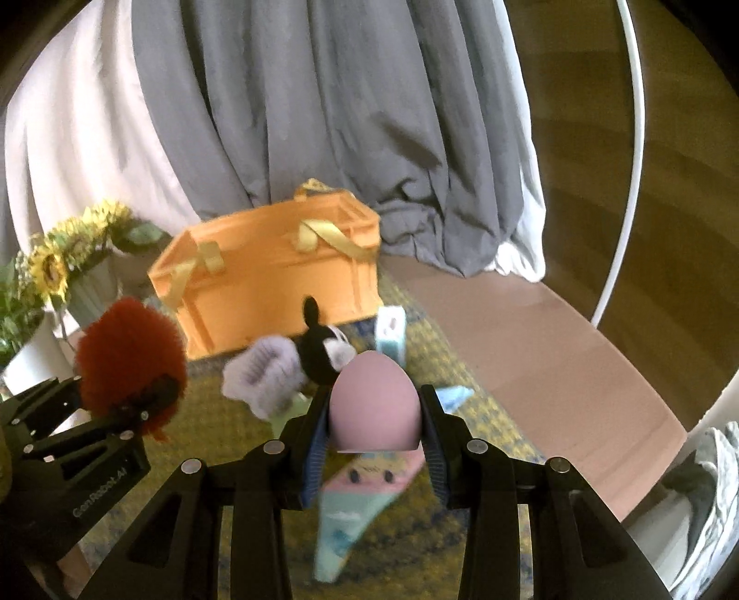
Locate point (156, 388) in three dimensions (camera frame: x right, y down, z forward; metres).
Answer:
(-0.110, 0.036, 0.110)

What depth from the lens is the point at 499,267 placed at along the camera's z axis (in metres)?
0.50

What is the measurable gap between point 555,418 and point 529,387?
0.166ft

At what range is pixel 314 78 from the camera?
1.133 feet

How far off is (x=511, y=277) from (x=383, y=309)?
1.068ft

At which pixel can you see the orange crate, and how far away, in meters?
(277, 286), 0.331 meters

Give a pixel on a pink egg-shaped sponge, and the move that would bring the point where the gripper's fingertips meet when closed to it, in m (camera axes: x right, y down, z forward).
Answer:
[374,406], offset (-0.001, -0.005, -0.032)

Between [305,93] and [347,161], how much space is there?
18.2 cm

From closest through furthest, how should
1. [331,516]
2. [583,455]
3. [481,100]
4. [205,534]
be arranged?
[205,534] < [331,516] < [583,455] < [481,100]

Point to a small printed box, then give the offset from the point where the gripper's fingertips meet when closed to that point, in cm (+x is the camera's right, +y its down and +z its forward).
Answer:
(390, 333), offset (1.5, -2.3, 13.5)

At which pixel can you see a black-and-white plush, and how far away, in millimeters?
[324, 351], 263 millimeters

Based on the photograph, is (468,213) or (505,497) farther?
(468,213)

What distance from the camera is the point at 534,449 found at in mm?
219

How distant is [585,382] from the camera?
10.96 inches

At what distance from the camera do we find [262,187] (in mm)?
471

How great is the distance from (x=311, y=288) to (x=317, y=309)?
6.9 cm

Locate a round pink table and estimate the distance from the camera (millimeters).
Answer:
(531, 351), 332 millimeters

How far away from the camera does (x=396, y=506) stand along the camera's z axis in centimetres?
19.4

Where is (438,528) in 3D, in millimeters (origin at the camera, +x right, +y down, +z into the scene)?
(50, 165, 174)

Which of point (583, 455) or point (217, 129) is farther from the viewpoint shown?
point (217, 129)

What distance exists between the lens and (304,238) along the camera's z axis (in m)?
0.29

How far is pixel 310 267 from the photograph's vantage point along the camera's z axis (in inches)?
12.96

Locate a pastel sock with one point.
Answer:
[360, 499]
